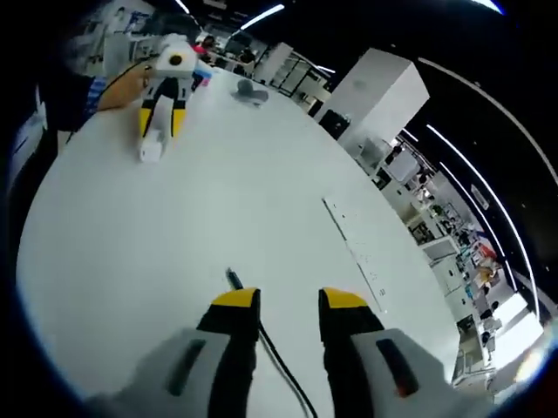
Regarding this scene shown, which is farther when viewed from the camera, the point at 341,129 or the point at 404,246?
the point at 341,129

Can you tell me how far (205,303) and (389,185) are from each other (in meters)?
2.48

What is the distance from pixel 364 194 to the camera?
0.70 metres

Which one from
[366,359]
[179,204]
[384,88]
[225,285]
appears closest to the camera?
[366,359]

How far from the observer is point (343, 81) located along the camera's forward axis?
8.985ft

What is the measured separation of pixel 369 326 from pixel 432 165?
20.558 ft

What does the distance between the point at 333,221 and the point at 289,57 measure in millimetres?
7070

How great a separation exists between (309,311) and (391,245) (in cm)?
43.3

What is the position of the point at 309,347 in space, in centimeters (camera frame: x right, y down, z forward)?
(2.6, 16.5, 17.7)

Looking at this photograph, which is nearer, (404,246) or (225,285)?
(225,285)

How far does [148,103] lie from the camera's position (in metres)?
0.19

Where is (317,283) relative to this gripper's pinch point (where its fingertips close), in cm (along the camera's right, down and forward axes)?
(3.2, 5.2, 12.9)

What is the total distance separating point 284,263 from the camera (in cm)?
25.1

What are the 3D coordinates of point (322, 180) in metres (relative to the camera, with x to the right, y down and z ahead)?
(0.099, -0.089, 0.530)

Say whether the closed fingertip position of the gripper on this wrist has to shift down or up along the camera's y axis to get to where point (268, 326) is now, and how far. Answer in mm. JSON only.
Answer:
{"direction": "down", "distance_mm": 71}

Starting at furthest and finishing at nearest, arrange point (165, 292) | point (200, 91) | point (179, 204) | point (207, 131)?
1. point (200, 91)
2. point (207, 131)
3. point (179, 204)
4. point (165, 292)

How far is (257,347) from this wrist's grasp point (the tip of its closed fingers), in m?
0.10

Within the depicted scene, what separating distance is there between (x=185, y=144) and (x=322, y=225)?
0.32 meters

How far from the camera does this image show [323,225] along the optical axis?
0.37 meters

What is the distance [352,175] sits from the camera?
79.7 centimetres

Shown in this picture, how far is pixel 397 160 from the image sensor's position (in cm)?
209.2

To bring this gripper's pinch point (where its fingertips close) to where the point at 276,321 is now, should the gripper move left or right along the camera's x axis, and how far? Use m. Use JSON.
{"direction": "left", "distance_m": 0.025}

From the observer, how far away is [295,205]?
14.30 inches

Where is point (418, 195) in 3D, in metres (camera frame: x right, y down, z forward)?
(2.078, -0.251, 2.424)

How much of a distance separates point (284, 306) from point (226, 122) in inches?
18.89

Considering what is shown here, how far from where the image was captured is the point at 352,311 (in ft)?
0.26

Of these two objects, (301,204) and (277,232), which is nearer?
(277,232)
